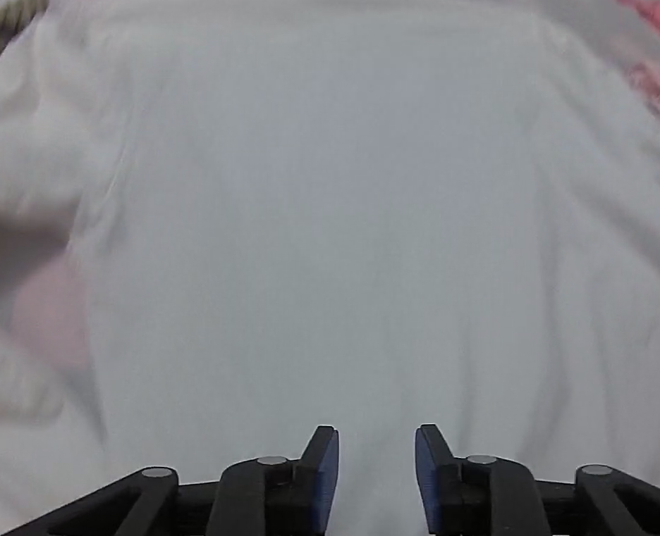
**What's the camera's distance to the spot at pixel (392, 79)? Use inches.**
16.3

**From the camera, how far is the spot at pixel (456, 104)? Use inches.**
16.5

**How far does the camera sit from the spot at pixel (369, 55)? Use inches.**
16.8

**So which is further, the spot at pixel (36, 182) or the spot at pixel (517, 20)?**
spot at pixel (517, 20)

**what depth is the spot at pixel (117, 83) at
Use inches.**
13.6

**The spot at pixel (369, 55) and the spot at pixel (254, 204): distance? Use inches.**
7.7

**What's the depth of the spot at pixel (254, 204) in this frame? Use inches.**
12.4

